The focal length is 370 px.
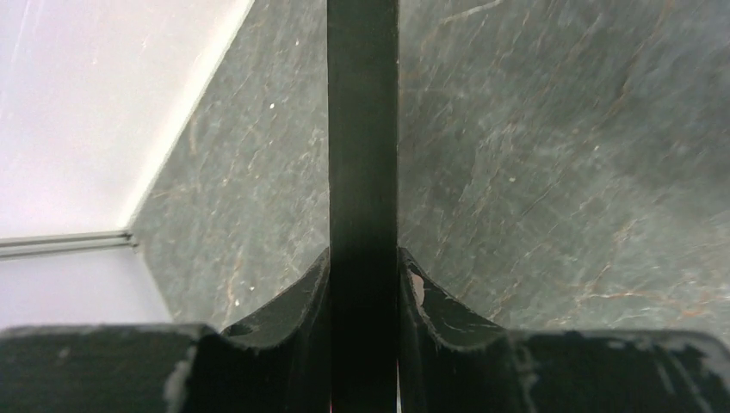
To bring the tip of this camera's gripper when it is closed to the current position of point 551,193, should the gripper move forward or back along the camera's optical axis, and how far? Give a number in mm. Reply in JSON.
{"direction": "forward", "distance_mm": 214}

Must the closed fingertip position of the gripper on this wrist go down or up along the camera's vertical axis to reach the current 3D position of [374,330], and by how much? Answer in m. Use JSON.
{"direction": "down", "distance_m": 0.019}

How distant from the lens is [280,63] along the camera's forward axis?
55.1 centimetres

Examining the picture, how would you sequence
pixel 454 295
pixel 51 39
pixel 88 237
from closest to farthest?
pixel 454 295, pixel 51 39, pixel 88 237

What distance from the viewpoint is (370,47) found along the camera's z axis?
0.377 ft

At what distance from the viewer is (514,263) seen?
384 millimetres

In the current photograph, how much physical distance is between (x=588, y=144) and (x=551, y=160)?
1.34 inches

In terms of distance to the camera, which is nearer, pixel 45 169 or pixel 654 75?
pixel 654 75

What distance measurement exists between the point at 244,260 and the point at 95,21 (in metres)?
0.394

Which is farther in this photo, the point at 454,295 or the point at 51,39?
the point at 51,39

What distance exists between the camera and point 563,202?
1.176ft

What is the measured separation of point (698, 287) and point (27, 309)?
94.9 centimetres

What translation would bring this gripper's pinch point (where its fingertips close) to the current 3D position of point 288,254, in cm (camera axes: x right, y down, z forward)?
(-12.0, 5.0, 40.2)

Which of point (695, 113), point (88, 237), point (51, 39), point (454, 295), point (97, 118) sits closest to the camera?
point (695, 113)

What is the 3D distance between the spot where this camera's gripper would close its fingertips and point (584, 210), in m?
0.285

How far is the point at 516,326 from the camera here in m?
0.384

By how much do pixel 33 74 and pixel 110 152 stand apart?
0.179 metres

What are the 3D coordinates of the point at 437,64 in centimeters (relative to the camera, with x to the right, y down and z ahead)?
(7.6, -16.3, 42.1)

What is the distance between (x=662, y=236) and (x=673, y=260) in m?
0.022

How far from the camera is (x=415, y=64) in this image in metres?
0.435

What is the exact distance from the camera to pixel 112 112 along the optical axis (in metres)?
0.612

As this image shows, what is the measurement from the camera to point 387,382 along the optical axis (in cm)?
11.2

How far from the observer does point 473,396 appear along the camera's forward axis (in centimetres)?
5.0

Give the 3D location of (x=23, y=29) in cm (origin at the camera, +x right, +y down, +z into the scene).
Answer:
(-43.9, -22.5, 46.8)

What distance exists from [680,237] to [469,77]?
24.5 cm

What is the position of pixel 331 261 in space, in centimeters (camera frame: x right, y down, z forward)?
(-1.2, 1.6, 11.3)

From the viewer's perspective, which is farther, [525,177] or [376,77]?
[525,177]
